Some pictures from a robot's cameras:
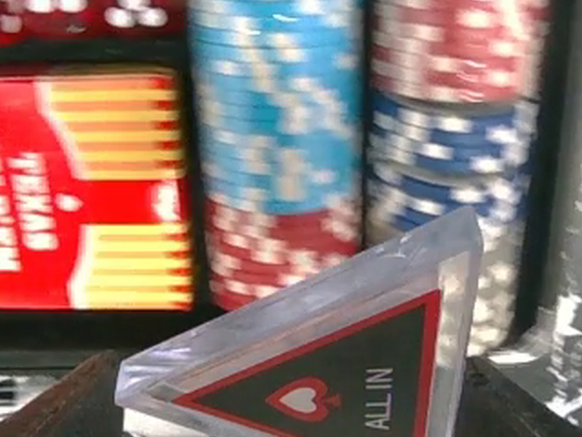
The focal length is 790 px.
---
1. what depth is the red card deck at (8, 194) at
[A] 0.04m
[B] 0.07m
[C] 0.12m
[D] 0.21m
D
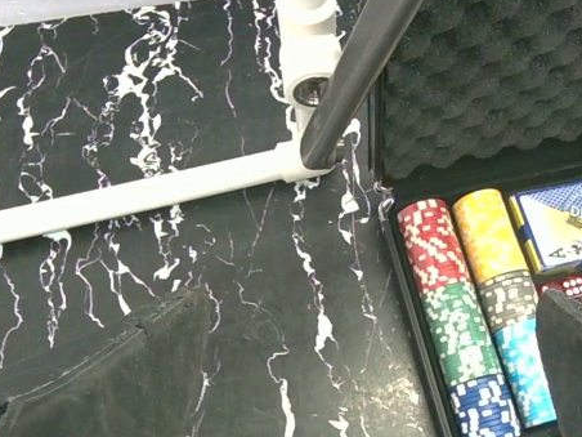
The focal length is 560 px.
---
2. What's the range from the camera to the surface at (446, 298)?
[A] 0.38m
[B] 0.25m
A
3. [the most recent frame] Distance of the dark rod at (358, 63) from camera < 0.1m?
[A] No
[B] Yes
A
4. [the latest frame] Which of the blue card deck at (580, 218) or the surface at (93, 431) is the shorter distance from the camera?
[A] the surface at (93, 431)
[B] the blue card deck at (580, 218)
A
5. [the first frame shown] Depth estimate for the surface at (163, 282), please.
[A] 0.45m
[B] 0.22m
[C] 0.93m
B
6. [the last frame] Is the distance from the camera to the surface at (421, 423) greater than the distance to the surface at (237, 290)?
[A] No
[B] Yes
A
